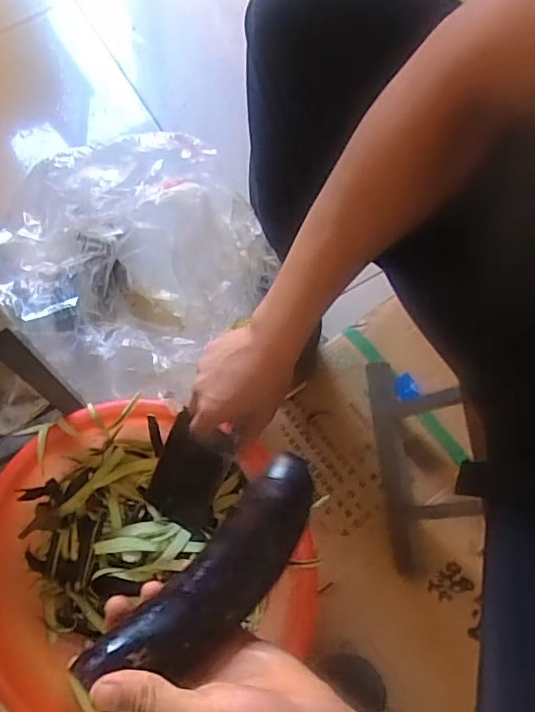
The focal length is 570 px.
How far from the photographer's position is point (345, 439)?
90.6 centimetres

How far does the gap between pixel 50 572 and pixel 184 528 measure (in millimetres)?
209

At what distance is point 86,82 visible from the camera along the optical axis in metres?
1.845

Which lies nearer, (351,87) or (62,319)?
(351,87)

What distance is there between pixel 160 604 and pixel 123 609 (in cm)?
2.8

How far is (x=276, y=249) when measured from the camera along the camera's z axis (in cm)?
68.1

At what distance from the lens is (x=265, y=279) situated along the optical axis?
2.403ft

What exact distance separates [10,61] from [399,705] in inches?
57.35

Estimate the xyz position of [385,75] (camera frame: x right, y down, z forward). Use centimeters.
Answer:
(9.2, -23.6, 51.3)

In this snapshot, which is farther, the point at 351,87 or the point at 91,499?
the point at 91,499

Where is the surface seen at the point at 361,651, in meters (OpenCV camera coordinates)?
(0.119, 0.414, 0.798)

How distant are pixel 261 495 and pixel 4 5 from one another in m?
1.358

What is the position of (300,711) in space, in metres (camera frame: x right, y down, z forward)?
(0.014, 0.195, 0.307)

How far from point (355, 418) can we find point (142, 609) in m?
0.617

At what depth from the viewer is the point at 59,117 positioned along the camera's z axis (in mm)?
1772

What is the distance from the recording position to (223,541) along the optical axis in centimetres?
35.2

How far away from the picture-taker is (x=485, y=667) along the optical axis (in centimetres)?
49.1

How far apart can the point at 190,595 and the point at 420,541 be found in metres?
0.607

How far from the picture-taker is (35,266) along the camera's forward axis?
0.748 meters

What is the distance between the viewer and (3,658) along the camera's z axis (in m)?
0.649
